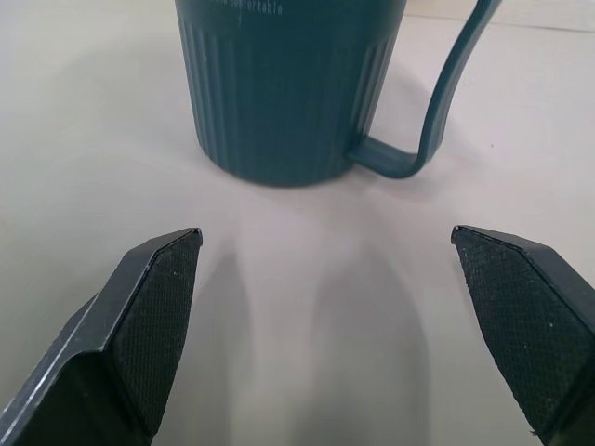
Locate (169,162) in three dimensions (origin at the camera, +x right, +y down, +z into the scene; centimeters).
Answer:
(-5.2, -2.6, 15.6)

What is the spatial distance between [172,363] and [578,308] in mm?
77

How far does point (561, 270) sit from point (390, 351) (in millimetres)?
55

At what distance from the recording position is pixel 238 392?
3.93 inches

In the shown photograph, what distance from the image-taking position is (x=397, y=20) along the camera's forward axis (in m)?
0.12

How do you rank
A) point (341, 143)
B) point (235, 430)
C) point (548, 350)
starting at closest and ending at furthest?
1. point (548, 350)
2. point (235, 430)
3. point (341, 143)

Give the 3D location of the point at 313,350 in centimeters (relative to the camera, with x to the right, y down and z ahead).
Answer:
(0.6, 3.8, 10.9)

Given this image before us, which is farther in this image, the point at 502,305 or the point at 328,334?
the point at 328,334

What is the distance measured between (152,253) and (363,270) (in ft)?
0.24

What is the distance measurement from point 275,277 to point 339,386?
3.9cm

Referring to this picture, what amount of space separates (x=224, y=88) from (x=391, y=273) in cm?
8.4

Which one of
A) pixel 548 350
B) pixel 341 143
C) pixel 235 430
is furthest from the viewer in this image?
pixel 341 143

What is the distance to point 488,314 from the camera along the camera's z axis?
0.08 metres

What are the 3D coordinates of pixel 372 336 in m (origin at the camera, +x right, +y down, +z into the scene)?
(0.024, 0.035, 0.112)

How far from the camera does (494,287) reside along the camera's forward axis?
0.08m

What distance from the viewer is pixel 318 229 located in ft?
0.45

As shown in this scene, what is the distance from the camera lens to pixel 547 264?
0.07 metres

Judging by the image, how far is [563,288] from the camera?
0.07 m

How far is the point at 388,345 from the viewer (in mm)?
111

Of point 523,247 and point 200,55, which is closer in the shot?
point 523,247

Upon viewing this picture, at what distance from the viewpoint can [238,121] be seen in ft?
0.42

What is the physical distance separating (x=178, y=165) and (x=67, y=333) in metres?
0.10

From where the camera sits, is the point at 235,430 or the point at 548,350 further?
the point at 235,430
